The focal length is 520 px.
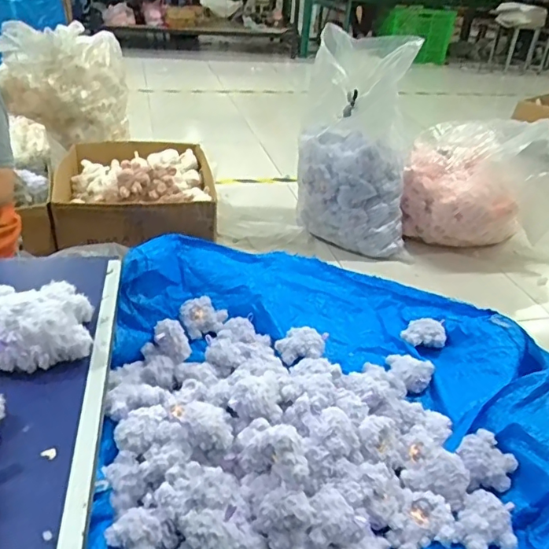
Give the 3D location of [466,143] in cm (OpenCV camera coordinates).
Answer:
(66.0, -45.1, 178.3)

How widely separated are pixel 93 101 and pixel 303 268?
106.1 centimetres

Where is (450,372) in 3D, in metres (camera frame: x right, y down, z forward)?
(0.468, 0.261, 1.378)

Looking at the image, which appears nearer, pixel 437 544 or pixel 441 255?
pixel 437 544

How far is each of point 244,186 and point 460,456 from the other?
154.2 cm

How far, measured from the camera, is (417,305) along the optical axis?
1.60m

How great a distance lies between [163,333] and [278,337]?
0.32 m

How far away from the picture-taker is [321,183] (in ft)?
5.76

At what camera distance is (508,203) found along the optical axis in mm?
1700

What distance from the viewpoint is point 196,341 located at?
1411 millimetres

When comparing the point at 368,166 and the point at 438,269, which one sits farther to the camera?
the point at 438,269

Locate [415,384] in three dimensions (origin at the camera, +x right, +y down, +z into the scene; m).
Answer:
(0.360, 0.279, 1.317)

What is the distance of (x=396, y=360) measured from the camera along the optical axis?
4.553 ft

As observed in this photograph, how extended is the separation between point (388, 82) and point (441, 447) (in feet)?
3.50

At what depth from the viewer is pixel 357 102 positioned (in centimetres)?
168.1

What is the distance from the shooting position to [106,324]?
2.163 feet

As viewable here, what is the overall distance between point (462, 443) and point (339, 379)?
300 mm

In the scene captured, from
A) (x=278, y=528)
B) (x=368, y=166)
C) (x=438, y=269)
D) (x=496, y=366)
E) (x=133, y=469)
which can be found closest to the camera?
(x=278, y=528)

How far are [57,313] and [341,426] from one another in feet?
2.13

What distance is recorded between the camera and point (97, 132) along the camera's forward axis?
2.03m

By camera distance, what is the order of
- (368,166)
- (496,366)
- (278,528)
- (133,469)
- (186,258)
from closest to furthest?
(278,528) < (133,469) < (496,366) < (186,258) < (368,166)

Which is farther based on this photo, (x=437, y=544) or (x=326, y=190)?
(x=326, y=190)

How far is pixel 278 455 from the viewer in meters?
0.99
